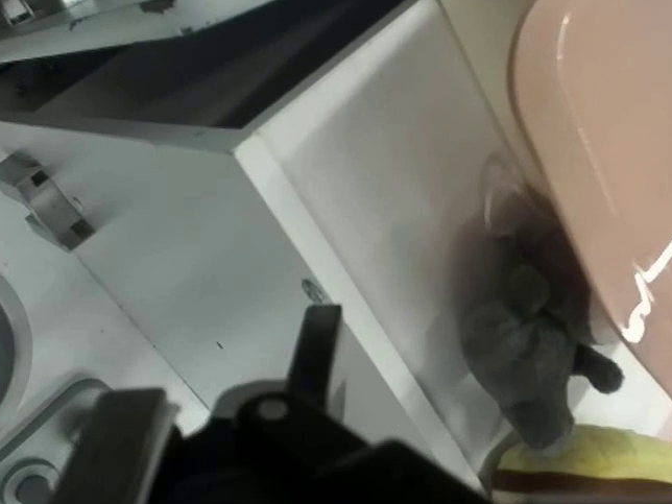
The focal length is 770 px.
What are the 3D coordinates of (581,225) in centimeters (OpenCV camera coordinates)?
(5.2, -0.6, 15.9)

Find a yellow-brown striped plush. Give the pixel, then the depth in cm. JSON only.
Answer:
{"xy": [605, 458], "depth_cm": 22.6}

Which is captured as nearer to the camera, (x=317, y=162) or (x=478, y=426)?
(x=317, y=162)

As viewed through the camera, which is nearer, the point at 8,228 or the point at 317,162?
the point at 317,162

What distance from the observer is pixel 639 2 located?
0.549ft

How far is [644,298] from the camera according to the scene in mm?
173

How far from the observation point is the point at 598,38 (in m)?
0.161

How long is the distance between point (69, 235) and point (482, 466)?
10.02 inches

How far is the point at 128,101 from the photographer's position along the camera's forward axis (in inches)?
11.74

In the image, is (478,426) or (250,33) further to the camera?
(250,33)

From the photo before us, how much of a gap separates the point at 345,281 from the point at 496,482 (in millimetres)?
93

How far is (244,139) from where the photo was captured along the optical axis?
18.9 cm

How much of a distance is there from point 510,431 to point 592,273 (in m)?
0.098

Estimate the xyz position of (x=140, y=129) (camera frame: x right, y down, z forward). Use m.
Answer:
(-0.060, -0.038, 0.245)

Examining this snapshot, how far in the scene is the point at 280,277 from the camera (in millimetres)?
225

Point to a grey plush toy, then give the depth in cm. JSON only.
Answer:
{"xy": [522, 355], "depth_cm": 21.7}

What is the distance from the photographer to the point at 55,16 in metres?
0.299

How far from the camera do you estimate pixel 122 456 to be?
107 mm

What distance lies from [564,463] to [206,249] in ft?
0.451
